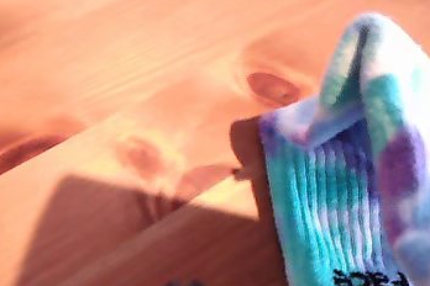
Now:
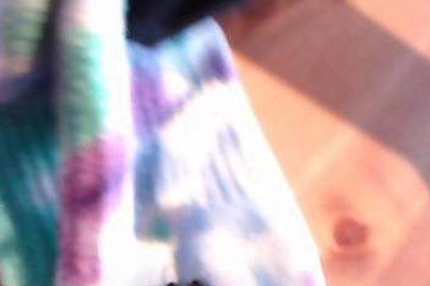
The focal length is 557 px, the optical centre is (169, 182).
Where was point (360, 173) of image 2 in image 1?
out of view
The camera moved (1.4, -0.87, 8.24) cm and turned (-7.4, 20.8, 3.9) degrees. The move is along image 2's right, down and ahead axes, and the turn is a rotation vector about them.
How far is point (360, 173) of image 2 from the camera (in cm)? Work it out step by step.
Same point in image 1: out of view, so can't triangulate
Depth by eye ≈ 20.9 cm
